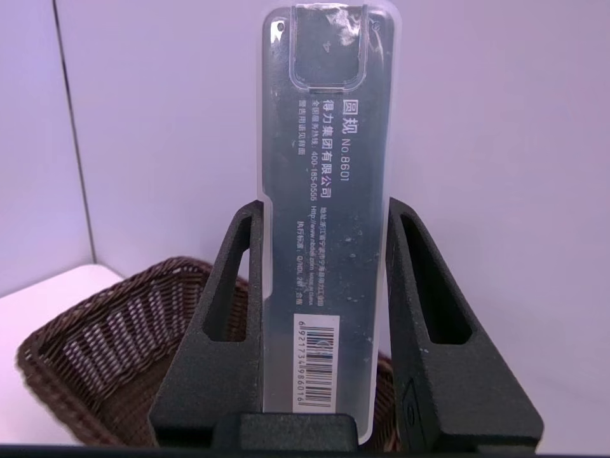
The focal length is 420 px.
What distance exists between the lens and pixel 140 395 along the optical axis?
416mm

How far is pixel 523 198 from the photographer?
26.9 cm

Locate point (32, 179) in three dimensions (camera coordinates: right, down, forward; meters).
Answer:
(-0.363, -0.065, 0.529)

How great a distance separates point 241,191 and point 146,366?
22.4 cm

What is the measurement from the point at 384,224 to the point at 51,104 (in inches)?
22.14

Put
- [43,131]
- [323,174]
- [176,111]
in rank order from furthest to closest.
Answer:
[43,131]
[176,111]
[323,174]

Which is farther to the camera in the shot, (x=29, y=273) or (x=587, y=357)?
(x=29, y=273)

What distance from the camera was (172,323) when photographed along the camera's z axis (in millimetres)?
473

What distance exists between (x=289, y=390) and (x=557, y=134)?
0.726 ft

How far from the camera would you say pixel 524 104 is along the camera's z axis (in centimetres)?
25.8

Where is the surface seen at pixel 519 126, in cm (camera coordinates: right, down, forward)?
(13.2, -6.3, 26.2)

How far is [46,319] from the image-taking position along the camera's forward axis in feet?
1.724

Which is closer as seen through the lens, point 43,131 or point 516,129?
point 516,129

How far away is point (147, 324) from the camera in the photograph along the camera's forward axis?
449 millimetres

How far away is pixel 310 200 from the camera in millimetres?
125

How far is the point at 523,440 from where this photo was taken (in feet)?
0.231

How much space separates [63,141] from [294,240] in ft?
1.811

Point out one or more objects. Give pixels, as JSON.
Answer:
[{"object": "clear-grey case", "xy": [325, 209]}]
